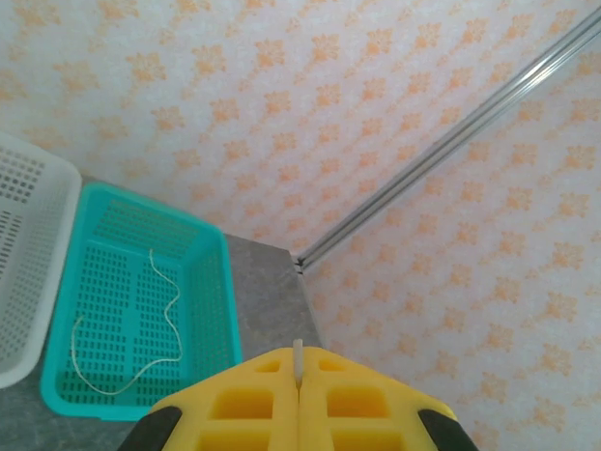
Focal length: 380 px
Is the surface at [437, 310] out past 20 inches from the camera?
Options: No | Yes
Yes
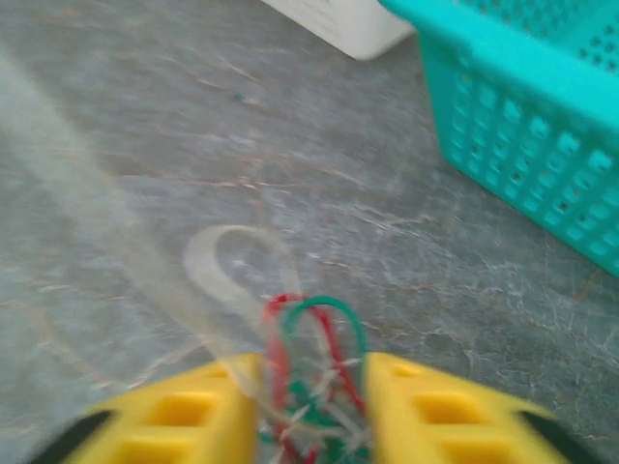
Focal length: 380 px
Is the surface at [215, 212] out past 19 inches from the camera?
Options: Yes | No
No
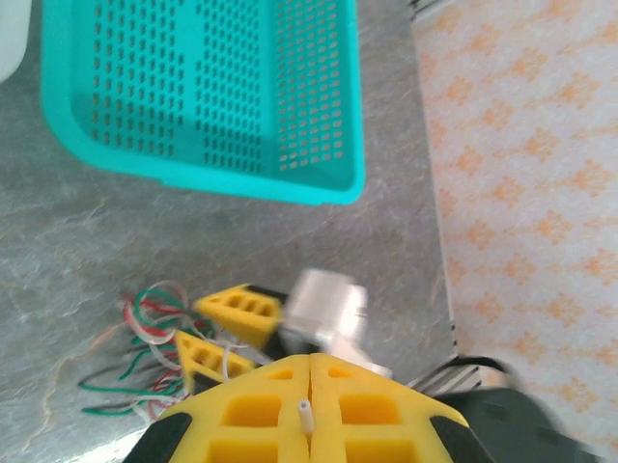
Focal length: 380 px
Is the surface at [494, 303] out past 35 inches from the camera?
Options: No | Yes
No
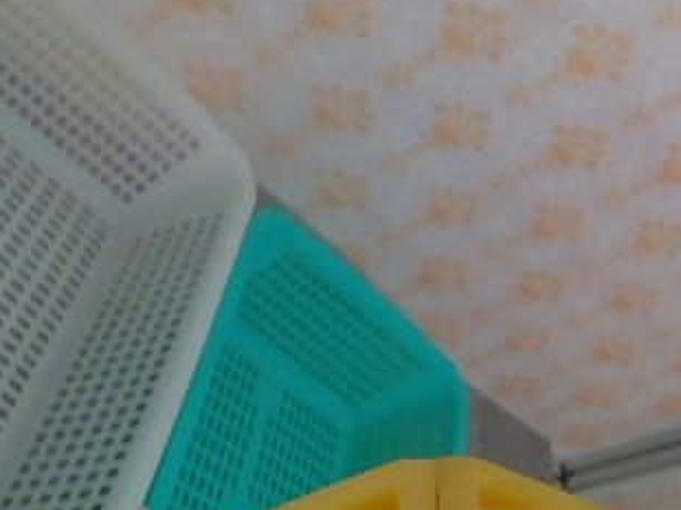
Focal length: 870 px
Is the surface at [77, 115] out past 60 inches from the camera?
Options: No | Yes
No
